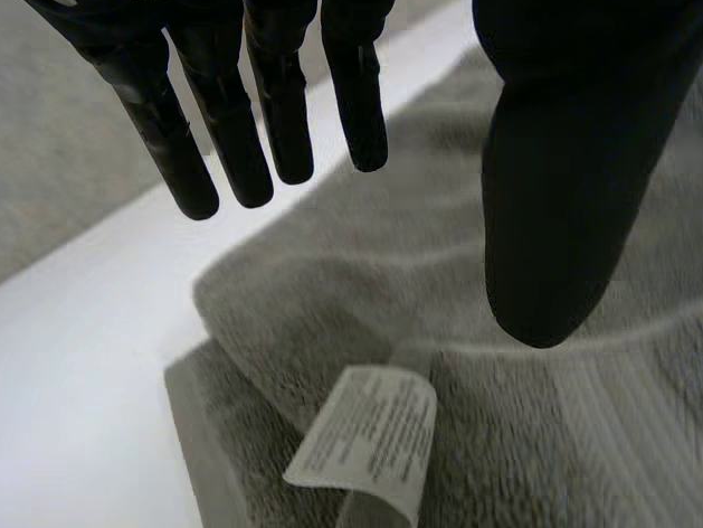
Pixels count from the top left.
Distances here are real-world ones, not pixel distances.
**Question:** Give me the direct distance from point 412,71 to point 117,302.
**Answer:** About 49.9 cm

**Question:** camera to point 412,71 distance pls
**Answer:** About 64.1 cm

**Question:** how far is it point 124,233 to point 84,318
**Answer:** About 15.3 cm

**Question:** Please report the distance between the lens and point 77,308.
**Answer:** About 45.6 cm

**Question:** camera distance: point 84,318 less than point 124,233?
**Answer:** Yes

